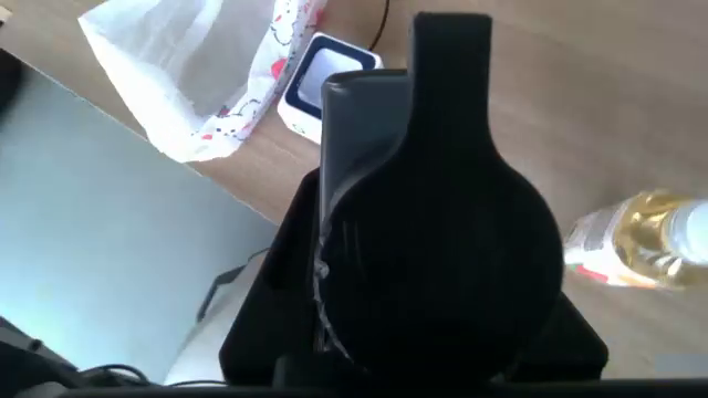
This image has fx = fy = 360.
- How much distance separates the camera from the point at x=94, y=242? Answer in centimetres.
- approximately 137.4 cm
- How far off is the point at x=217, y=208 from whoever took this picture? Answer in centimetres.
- approximately 131.6 cm
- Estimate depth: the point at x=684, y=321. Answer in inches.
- approximately 13.9 in
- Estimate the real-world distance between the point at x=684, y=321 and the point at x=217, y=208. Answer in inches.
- approximately 49.9 in
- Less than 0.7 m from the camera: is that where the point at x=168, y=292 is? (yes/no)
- no
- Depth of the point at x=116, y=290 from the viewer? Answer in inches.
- approximately 51.5 in
